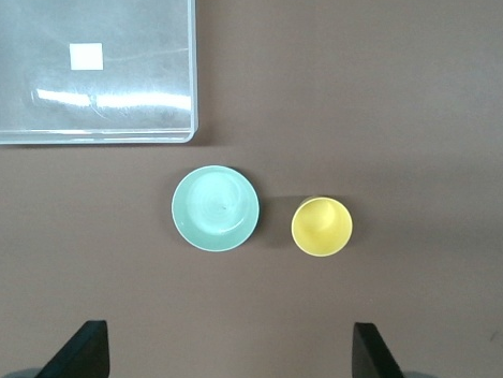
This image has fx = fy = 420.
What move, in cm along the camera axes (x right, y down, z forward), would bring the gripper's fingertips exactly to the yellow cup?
(10.3, -1.6, 43.4)
